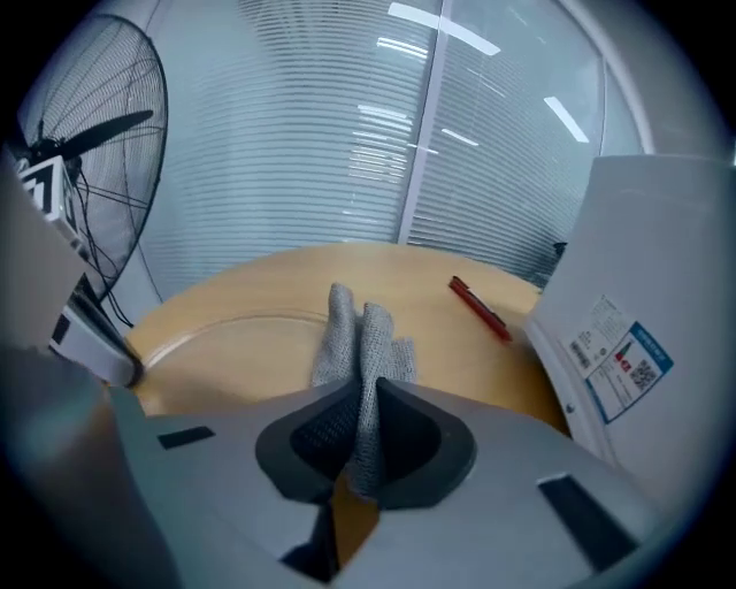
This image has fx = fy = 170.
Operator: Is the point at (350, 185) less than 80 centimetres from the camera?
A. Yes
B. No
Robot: A
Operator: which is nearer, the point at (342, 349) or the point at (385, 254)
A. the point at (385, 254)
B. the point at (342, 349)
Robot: B
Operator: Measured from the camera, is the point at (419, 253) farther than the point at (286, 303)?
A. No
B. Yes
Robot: B
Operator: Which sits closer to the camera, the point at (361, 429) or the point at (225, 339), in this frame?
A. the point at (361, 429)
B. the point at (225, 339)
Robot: A
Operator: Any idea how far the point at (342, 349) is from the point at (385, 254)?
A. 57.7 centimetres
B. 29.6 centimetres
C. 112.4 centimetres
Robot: B
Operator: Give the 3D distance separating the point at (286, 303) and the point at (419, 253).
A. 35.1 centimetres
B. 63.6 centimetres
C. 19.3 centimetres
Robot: A
